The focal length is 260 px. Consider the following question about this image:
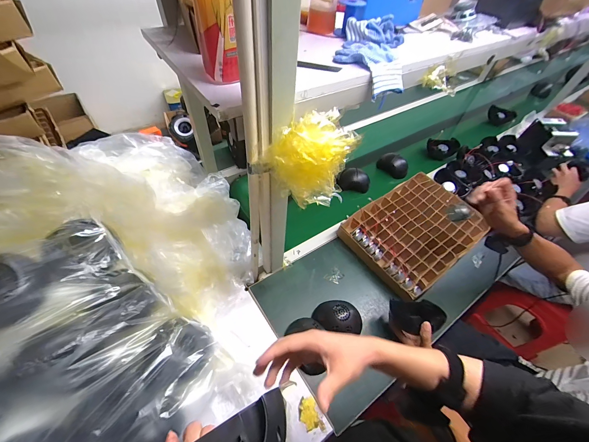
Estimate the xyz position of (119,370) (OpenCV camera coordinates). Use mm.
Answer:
(-318, 270, 465)

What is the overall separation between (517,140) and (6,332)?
186.6 cm

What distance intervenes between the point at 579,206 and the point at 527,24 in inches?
23.36

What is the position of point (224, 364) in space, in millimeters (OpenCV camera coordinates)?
(-148, 301, 537)

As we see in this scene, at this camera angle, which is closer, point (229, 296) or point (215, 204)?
point (229, 296)

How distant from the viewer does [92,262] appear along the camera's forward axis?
509 mm

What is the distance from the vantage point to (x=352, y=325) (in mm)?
637

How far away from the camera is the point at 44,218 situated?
1.779 feet

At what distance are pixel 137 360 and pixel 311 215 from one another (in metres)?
0.833

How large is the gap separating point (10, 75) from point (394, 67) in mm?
749

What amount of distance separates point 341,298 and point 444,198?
559 mm

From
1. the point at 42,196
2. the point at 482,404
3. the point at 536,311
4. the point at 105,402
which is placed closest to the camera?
the point at 482,404

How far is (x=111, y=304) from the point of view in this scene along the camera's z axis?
19.38 inches

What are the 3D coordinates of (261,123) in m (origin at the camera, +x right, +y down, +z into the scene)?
(-0.048, -0.144, 0.377)

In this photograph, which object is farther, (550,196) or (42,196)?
(550,196)

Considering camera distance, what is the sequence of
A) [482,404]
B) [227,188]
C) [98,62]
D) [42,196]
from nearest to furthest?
1. [482,404]
2. [42,196]
3. [227,188]
4. [98,62]

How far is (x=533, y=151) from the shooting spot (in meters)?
1.195

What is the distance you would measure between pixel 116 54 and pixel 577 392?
121.74 inches

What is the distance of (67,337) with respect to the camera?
44.5cm

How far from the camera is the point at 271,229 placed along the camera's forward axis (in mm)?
596

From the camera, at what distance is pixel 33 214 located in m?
0.527

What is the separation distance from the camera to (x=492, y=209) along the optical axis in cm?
60.5

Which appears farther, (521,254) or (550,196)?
(550,196)
